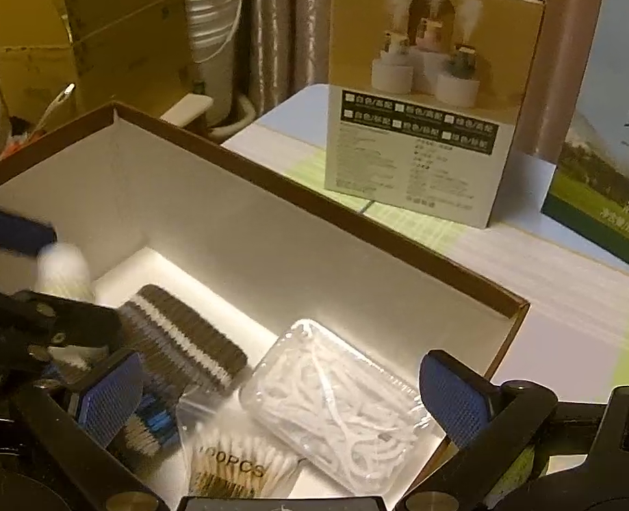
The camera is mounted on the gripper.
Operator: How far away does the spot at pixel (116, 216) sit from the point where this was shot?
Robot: 31.0 cm.
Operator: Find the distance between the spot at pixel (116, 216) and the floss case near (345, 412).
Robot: 18.9 cm.
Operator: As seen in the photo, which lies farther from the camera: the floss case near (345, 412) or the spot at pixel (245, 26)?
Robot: The spot at pixel (245, 26).
